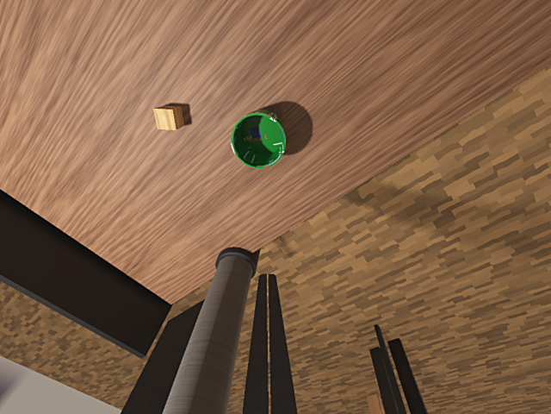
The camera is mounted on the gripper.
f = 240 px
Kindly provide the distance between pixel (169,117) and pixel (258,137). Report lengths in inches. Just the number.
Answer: 5.3
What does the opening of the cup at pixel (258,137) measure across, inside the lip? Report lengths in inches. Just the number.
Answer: 2.9
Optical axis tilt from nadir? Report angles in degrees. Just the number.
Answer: 31
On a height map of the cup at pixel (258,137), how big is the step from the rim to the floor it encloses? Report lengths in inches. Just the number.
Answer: 1.9
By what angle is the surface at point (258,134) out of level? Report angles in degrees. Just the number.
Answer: 0
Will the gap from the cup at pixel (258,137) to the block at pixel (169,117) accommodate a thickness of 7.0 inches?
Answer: No
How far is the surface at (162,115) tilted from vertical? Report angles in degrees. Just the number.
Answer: 90
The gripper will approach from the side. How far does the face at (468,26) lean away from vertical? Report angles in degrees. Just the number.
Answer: 90
